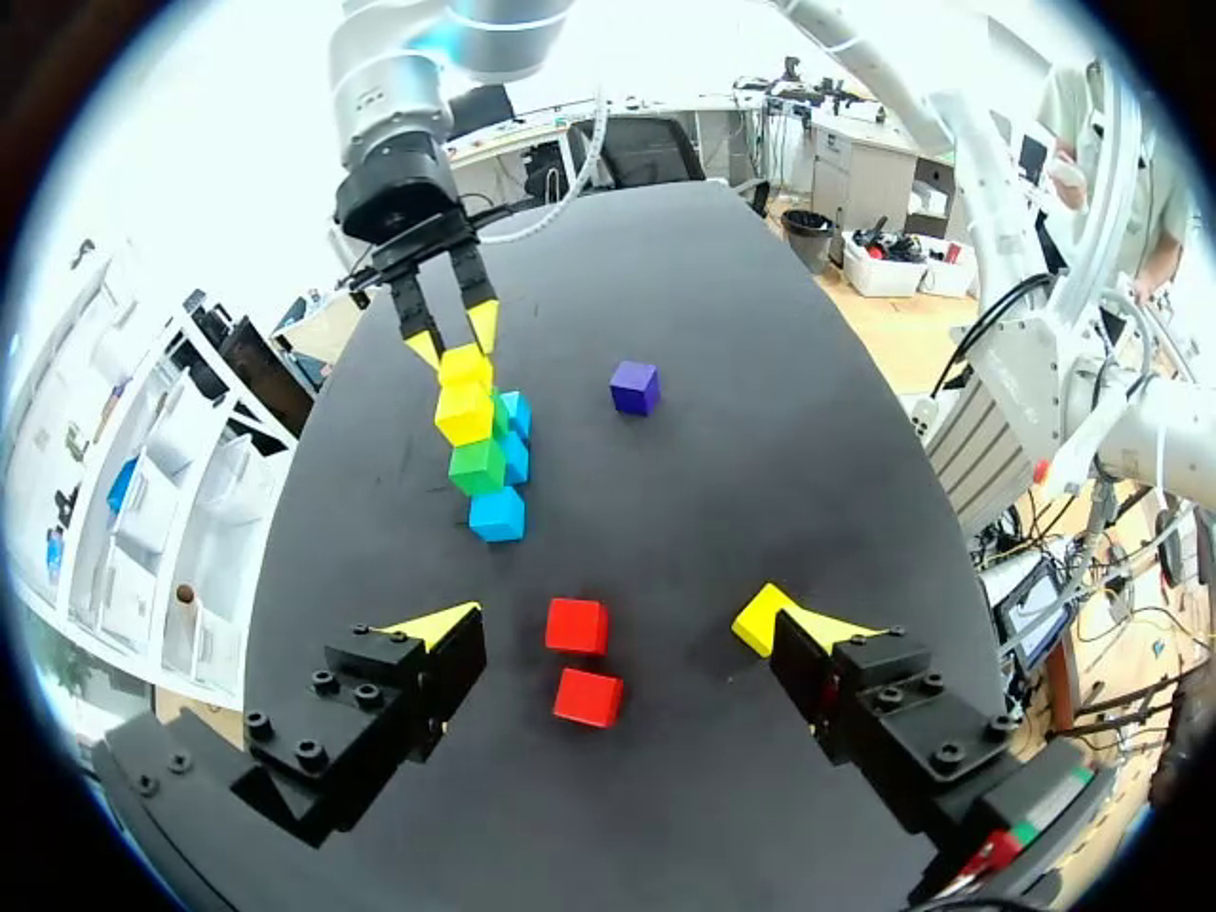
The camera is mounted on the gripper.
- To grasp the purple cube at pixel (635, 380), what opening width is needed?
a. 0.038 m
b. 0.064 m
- a
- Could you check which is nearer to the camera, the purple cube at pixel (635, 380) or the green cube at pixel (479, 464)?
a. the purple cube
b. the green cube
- b
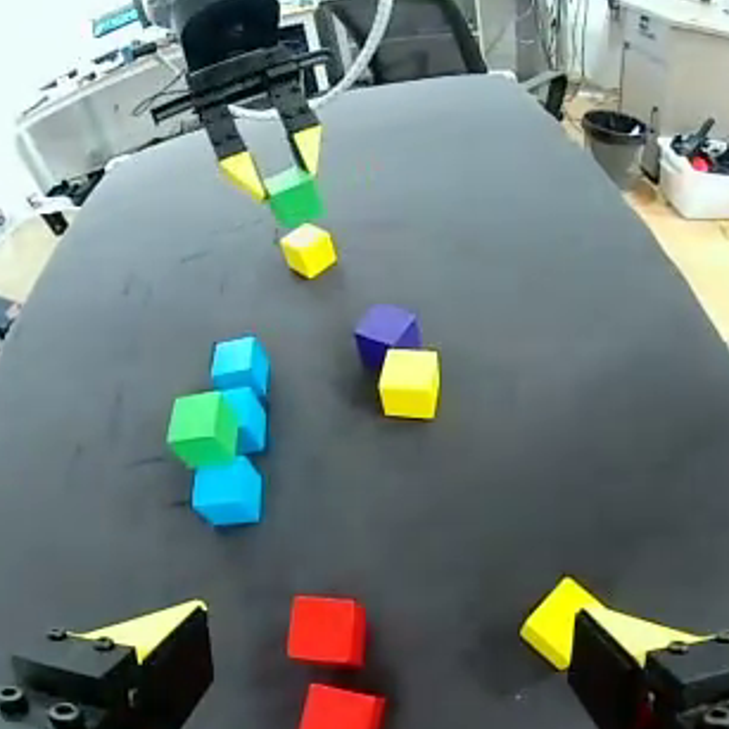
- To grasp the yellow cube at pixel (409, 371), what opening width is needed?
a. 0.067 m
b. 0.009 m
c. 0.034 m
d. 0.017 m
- c
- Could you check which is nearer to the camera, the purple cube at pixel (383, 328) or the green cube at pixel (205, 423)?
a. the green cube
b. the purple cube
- a
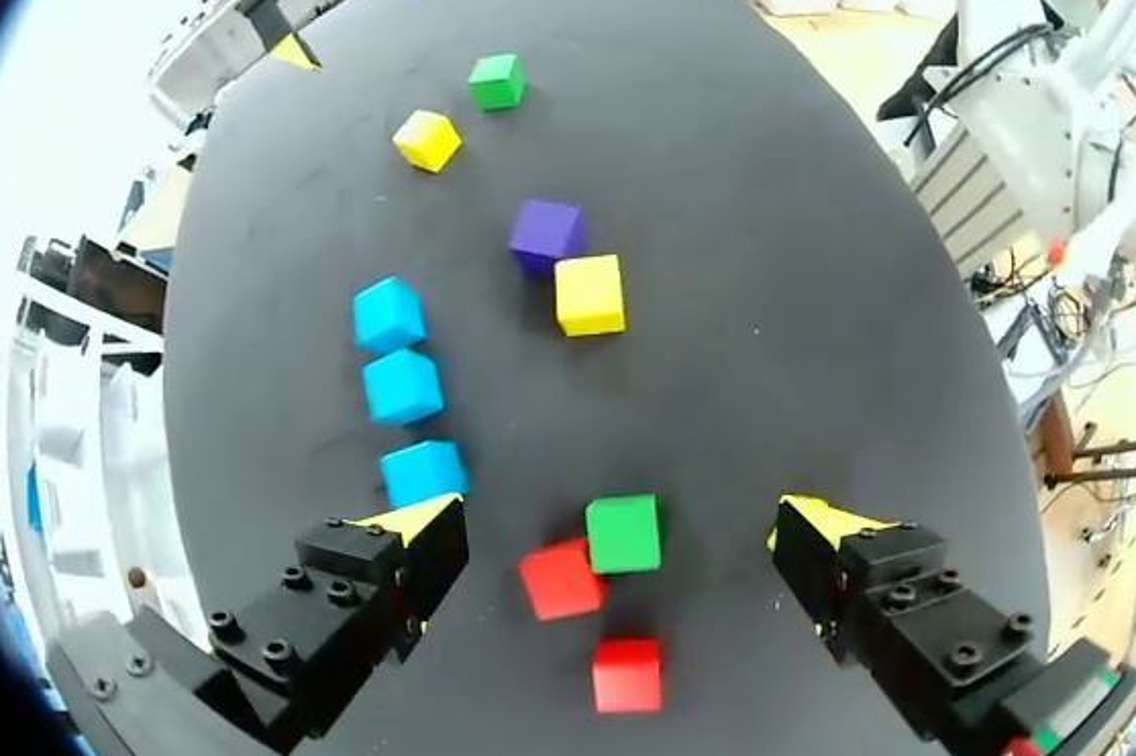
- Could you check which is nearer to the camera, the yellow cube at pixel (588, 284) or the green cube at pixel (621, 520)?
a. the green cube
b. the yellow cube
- a
